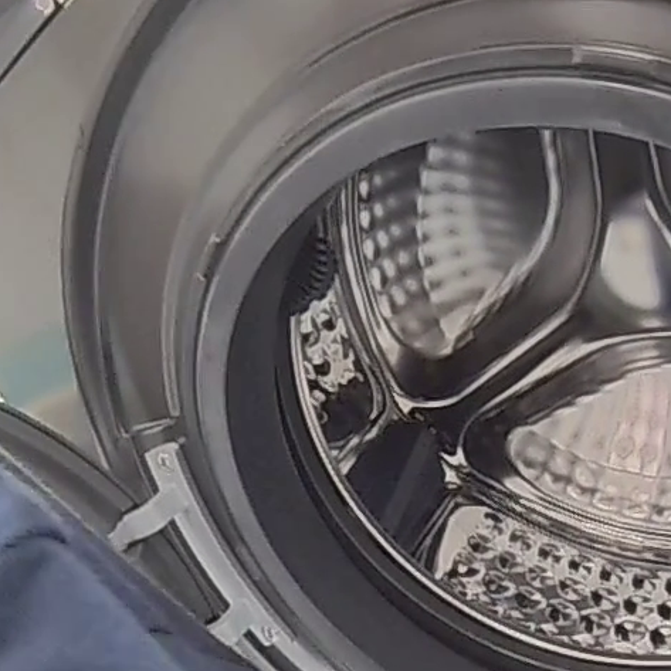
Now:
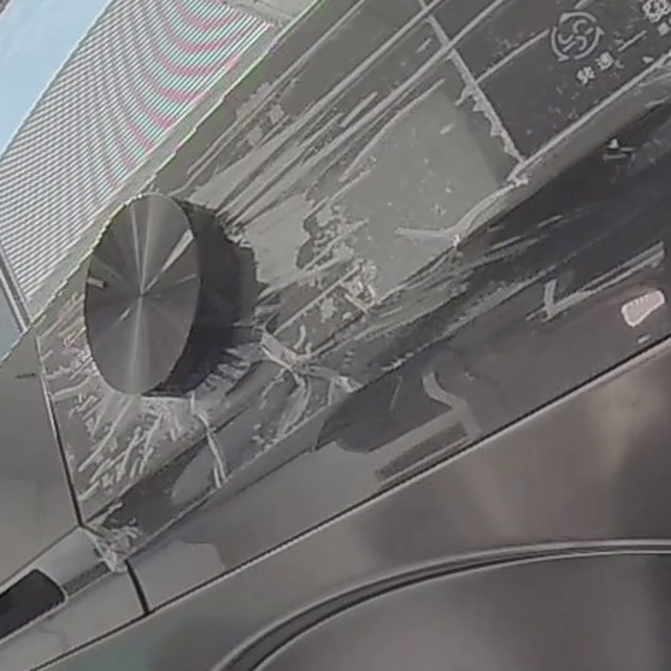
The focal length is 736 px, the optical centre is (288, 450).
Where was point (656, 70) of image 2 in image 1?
out of view
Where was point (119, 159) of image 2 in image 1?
out of view
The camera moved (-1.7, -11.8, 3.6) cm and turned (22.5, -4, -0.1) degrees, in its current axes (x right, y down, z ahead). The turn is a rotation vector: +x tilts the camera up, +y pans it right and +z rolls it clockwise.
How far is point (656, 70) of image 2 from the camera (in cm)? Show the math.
Match in image 1: out of view, so can't triangulate
Depth by eye ≈ 12.2 cm
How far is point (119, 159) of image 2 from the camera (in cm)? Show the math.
Match in image 1: out of view, so can't triangulate
Depth by eye ≈ 129.4 cm
